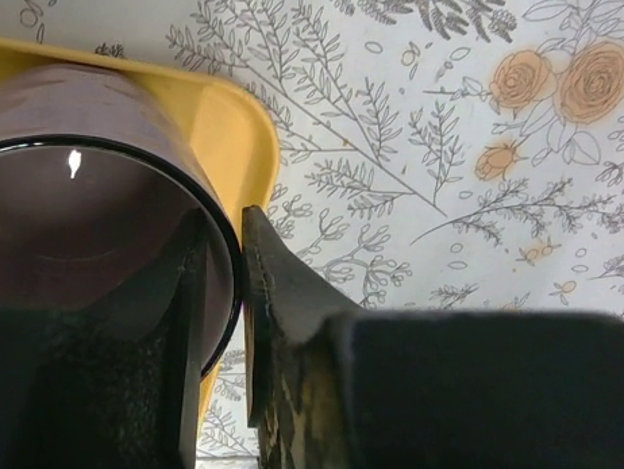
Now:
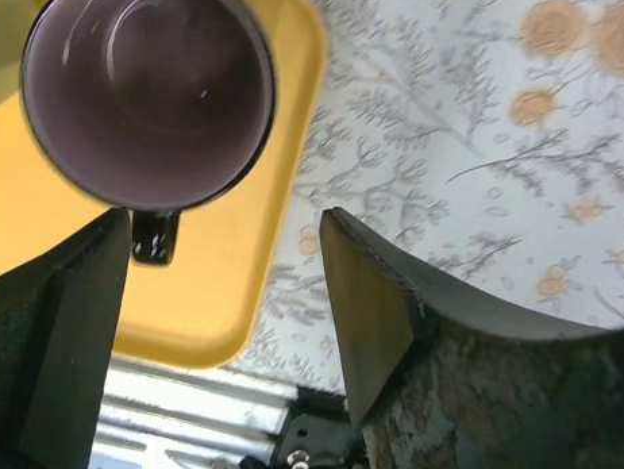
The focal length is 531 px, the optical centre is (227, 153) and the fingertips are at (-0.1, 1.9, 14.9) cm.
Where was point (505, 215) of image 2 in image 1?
[465, 267]
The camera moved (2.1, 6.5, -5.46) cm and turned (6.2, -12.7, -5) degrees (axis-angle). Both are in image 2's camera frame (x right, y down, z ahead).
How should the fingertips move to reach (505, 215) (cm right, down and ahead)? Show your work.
Match in image 1: (465, 267)
Lens distortion: small
Without the rotation = (465, 267) rotated by (-6.2, 12.7, 5) degrees = (621, 380)
Shift in y = 380 - 215 = 165 px
Pixels from centre = 380 - 153 = 227 px
Depth = (focal length * move down - pixels from centre * move ahead) / shift = (531 * 6.5 - 227 * (-5.46)) / 165 = (3451.5 - (-1239.42)) / 165 = 4690.92 / 165 = 28.4 cm
Right of the camera ~ 15.0 cm
Down from the camera ~ 3.4 cm
From the fingertips = (right, down, depth) - fingertips = (15.0, 3.4, 28.4) - (-0.1, 1.9, 14.9) = (15.1, 1.5, 13.5) cm
If I closed now, would that point be between the fingertips? no
